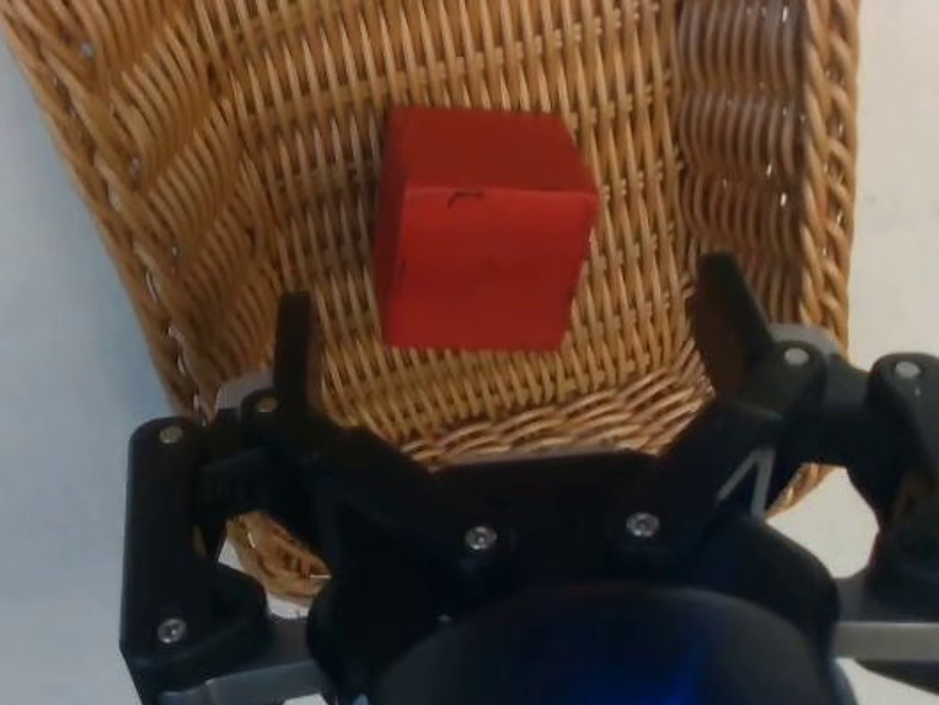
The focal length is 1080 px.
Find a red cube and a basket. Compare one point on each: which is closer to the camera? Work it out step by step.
Red cube: at (487, 194), depth ≈ 26.2 cm
Basket: at (215, 125), depth ≈ 29.7 cm
Comparison: 26.2 < 29.7
Closer: red cube
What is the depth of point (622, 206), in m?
0.331
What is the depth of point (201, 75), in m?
0.286
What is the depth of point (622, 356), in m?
0.365
